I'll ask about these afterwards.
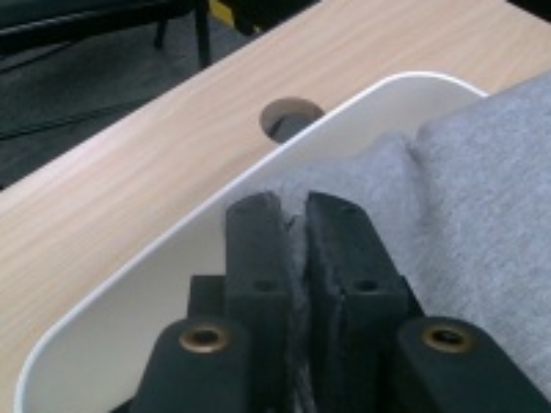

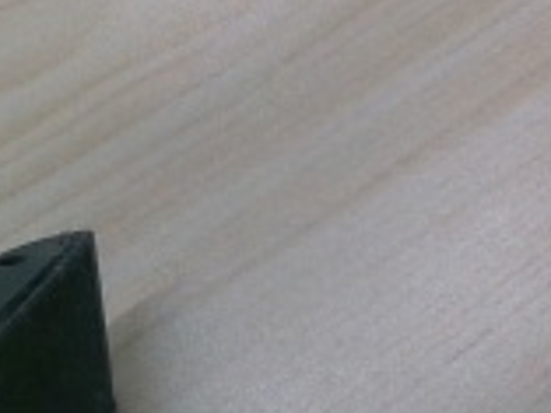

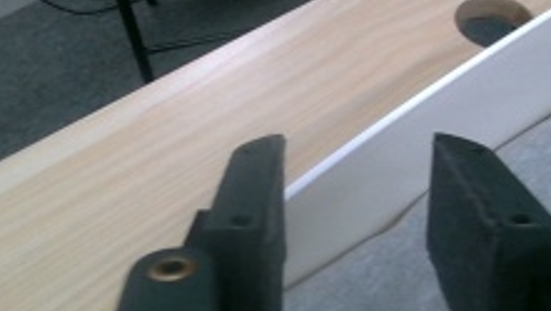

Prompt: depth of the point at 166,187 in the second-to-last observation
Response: 12.0 cm

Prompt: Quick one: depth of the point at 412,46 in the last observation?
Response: 31.6 cm

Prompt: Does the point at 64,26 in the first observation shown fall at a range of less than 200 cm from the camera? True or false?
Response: True

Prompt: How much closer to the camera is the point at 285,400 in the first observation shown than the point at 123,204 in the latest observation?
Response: 18.5 cm

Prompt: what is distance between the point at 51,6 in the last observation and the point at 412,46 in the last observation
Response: 127.6 cm

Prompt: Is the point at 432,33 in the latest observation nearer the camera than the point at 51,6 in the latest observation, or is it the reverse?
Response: The point at 432,33 in the latest observation

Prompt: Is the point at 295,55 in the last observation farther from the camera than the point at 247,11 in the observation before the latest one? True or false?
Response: True

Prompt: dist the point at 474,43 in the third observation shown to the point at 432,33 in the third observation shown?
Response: 2.6 cm

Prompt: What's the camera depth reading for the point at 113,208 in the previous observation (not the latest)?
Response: 11.9 cm

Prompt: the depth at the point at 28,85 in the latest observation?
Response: 123.0 cm

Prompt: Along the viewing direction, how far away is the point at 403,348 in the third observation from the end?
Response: 7.3 cm

